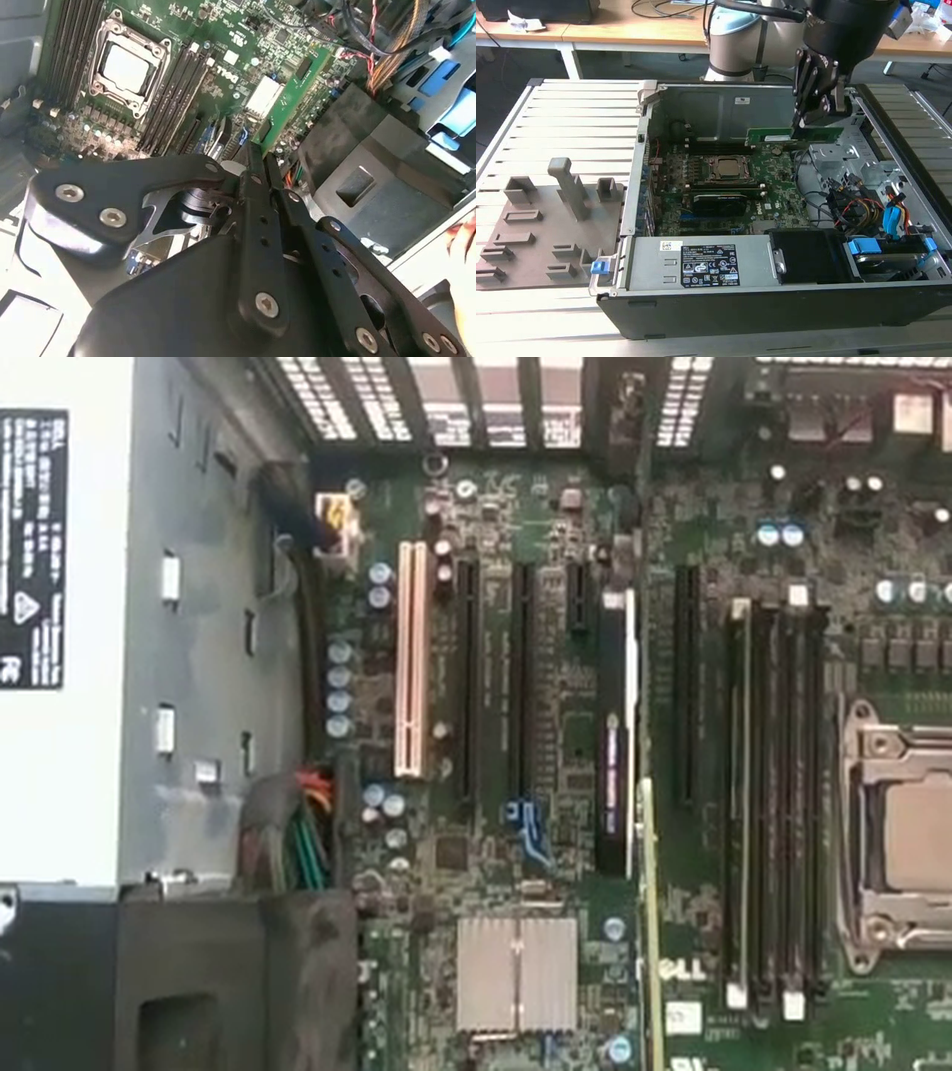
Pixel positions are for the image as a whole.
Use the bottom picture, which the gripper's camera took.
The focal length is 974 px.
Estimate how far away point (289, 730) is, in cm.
34.4
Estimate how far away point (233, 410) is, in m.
0.283
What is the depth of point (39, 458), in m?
0.218
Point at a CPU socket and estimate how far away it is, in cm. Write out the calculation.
Pixel: (939, 837)
Opposite edges: (937, 726), (941, 953)
Span in pixels = sqrt((941 - 937)**2 + (953 - 726)**2) = 227 px
True span ~ 8.5 cm
Distance = focal length * true span / span in pixels = 974 * 8.5 / 227 = 36.5 cm
